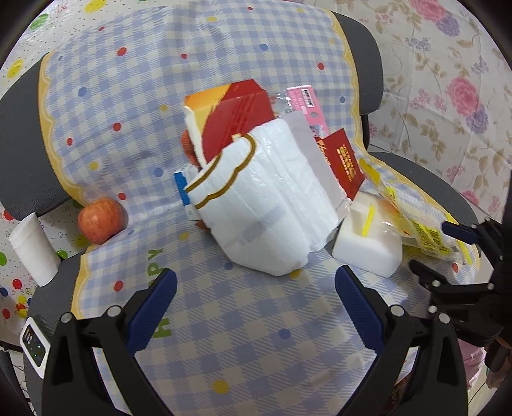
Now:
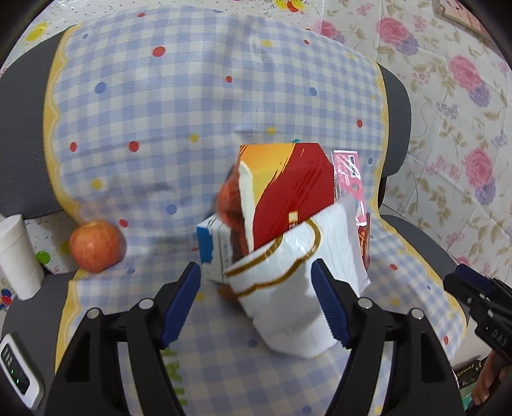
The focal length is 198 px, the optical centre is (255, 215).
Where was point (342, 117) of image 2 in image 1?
[300, 63]
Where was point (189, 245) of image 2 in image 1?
[180, 202]
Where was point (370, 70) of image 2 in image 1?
[324, 19]
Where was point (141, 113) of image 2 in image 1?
[118, 100]
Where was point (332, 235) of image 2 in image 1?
[271, 145]
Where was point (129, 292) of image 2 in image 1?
[129, 248]
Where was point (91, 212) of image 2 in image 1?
[93, 192]
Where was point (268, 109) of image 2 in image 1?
[225, 71]
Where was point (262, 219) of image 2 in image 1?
[210, 145]
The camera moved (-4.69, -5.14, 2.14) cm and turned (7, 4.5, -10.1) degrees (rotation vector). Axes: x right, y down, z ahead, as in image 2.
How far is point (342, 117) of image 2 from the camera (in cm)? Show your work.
Match in image 1: (300, 63)
Lens distortion: too large to triangulate
Estimated depth ≈ 27.9 cm
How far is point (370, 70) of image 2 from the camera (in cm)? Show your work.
Match in image 1: (324, 19)
Lens distortion: too large to triangulate
Estimated depth ≈ 26.7 cm
